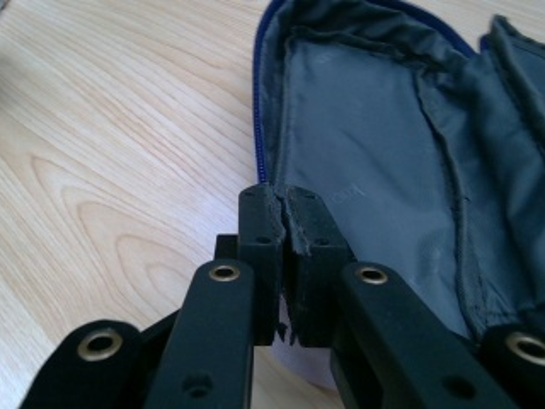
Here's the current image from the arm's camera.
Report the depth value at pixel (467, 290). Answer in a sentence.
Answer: In camera coordinates, pixel (467, 290) has a depth of 6.2 inches.
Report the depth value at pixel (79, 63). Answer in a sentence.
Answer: In camera coordinates, pixel (79, 63) has a depth of 9.6 inches.
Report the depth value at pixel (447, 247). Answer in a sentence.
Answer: In camera coordinates, pixel (447, 247) has a depth of 6.9 inches.
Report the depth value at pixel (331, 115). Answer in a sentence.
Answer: In camera coordinates, pixel (331, 115) has a depth of 8.7 inches.
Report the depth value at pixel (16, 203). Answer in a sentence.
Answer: In camera coordinates, pixel (16, 203) has a depth of 6.8 inches.
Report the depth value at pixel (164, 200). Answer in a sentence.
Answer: In camera coordinates, pixel (164, 200) has a depth of 7.1 inches.
